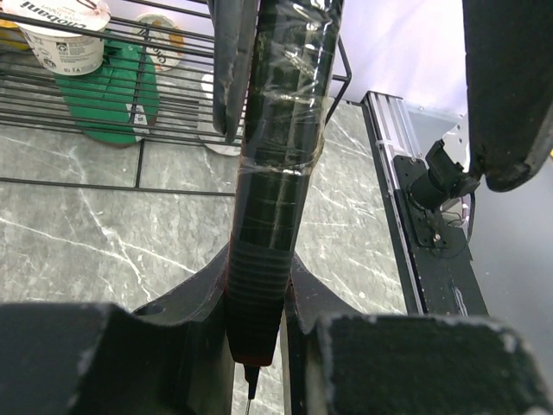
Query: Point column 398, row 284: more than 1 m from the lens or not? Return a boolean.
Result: False
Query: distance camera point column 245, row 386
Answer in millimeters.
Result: About 75 mm
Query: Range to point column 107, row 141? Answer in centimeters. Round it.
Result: About 48 cm
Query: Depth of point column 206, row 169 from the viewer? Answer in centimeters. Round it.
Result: About 53 cm
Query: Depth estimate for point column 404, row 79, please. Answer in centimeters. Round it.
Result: About 75 cm
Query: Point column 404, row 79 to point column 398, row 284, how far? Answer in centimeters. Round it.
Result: About 48 cm
